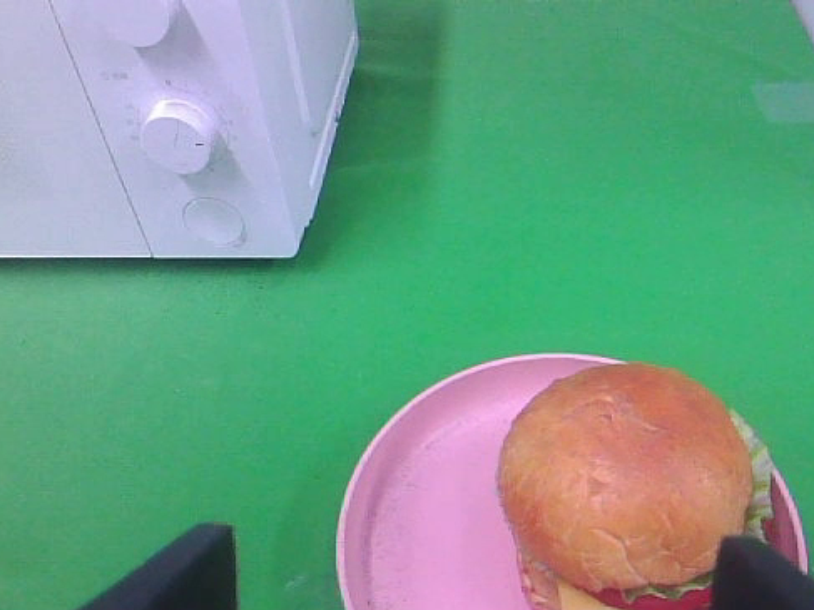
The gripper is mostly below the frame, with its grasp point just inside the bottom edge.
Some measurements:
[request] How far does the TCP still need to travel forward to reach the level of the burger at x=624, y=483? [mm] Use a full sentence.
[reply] The along-axis distance from the fingertips to the burger at x=624, y=483 works out to 170 mm.
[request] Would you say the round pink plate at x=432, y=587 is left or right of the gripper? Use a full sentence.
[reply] With the gripper as reference, the round pink plate at x=432, y=587 sits to the left.
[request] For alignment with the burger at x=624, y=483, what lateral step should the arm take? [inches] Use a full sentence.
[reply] The lateral move that lines the hand up with the burger at x=624, y=483 is 2.2 in right.
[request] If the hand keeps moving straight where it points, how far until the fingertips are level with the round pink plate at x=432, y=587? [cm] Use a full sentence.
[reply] Along the tool axis, the round pink plate at x=432, y=587 sits beyond the tool tip by 22.2 cm.
